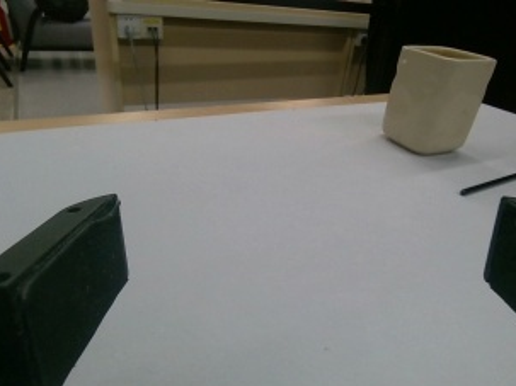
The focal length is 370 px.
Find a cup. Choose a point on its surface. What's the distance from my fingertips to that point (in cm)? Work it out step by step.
Where the fingertips would meet: pixel (300, 210), depth ≈ 11.2 cm
Cup: pixel (436, 99), depth ≈ 39.2 cm
Forward = object depth - fingertip depth = 39.2 - 11.2 = 28.0 cm
Right of the fingertips ≈ 17.0 cm
Down from the fingertips ≈ -11.4 cm
Straight-line distance = sqrt(forward^2 + right^2 + down^2) = sqrt(28.0^2 + 17.0^2 + (-11.4)^2) = 34.7 cm
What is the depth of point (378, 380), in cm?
17.9
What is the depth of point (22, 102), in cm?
241.5
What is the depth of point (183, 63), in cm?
160.4
